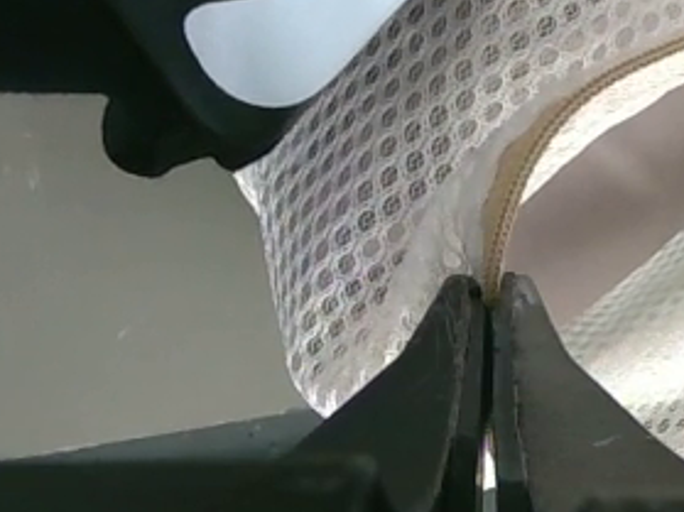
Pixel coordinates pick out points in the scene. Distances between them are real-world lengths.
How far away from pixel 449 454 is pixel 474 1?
0.267 feet

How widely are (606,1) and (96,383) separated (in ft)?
0.586

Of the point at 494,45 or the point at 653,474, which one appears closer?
the point at 653,474

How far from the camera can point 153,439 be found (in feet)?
0.909

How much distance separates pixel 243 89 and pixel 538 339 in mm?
45

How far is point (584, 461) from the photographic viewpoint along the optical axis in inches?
3.08

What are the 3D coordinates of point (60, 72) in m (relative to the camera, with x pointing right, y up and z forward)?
(-0.030, 0.020, 0.107)

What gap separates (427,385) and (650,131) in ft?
0.567

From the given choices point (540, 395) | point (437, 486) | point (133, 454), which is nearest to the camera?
point (437, 486)

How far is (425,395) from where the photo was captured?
3.82 inches

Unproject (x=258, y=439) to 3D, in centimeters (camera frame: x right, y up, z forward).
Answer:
(-2.3, -5.3, 29.2)

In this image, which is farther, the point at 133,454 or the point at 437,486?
the point at 133,454

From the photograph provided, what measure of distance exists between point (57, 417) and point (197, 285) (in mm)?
49

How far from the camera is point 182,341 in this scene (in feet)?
0.871

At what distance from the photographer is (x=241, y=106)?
0.359ft

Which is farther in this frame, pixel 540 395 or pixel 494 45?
pixel 494 45

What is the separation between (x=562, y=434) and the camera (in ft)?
0.278

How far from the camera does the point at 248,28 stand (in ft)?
0.329

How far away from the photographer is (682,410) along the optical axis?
0.197 m

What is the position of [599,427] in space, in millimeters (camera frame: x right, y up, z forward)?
(24, -16, 86)

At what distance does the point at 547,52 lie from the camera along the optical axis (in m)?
0.134

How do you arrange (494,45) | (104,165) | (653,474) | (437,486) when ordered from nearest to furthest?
(653,474) → (437,486) → (494,45) → (104,165)
